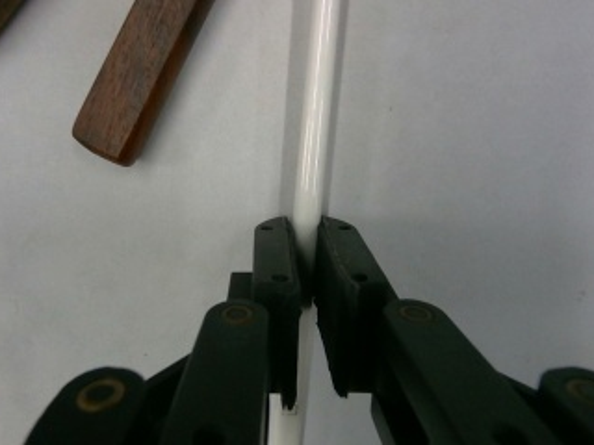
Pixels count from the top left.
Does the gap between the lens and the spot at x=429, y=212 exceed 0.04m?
yes
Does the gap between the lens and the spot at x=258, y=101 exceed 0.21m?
no
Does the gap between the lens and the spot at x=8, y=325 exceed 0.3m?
no
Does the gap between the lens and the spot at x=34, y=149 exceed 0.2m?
no
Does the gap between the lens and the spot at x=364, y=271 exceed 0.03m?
yes
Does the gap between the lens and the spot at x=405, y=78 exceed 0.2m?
no
